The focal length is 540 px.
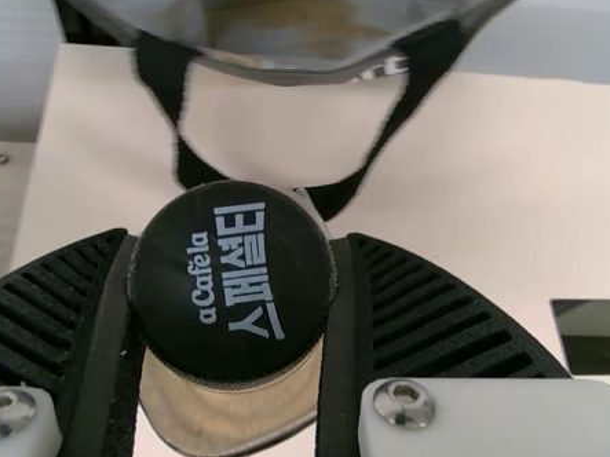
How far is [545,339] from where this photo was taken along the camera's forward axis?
372 mm

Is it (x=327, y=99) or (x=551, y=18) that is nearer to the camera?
(x=327, y=99)

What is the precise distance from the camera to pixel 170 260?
0.335ft

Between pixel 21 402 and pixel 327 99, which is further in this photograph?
pixel 327 99

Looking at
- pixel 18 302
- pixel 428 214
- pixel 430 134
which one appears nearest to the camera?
pixel 18 302

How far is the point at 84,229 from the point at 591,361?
0.347 m

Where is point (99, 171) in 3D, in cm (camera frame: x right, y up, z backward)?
(-14.2, 4.0, -36.3)

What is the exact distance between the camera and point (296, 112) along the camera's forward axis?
1.351 feet

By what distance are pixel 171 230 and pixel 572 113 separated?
44.9cm

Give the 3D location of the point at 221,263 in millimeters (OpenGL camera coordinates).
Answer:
(-16, -7, -102)

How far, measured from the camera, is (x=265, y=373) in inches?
3.81

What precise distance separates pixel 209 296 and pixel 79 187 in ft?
0.961

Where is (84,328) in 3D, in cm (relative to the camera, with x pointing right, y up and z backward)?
(-3.8, -1.7, -9.1)

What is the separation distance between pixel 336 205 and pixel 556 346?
18.7cm

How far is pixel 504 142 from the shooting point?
0.436 m

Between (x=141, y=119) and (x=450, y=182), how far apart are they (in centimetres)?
23.6

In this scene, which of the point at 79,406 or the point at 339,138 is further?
the point at 339,138

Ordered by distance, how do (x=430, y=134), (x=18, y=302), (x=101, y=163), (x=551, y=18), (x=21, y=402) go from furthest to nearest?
(x=551, y=18) > (x=430, y=134) > (x=101, y=163) > (x=18, y=302) > (x=21, y=402)

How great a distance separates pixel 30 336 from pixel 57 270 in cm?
2.0

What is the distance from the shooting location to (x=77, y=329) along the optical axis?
0.090m

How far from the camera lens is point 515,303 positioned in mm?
379

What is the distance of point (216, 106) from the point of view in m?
0.402

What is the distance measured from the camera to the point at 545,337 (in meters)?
0.372
